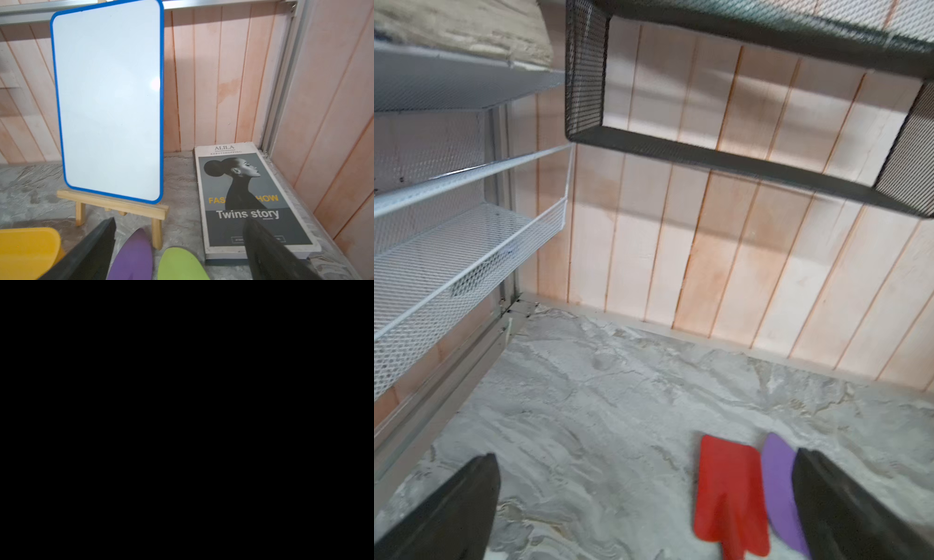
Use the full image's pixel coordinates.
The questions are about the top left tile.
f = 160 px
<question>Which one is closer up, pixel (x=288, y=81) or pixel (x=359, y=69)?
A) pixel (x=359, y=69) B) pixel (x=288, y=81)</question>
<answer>A) pixel (x=359, y=69)</answer>
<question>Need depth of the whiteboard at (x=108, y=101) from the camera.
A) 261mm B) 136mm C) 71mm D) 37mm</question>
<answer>A) 261mm</answer>
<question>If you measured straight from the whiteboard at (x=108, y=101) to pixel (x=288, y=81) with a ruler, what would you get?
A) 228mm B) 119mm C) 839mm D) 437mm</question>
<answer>D) 437mm</answer>
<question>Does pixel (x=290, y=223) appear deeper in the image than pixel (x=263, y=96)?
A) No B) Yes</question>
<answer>A) No</answer>
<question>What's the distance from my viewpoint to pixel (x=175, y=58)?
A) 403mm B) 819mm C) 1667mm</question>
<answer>A) 403mm</answer>
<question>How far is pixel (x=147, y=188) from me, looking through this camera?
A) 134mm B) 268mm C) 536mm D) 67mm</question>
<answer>B) 268mm</answer>
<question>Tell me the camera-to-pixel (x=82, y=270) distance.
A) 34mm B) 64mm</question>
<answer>B) 64mm</answer>
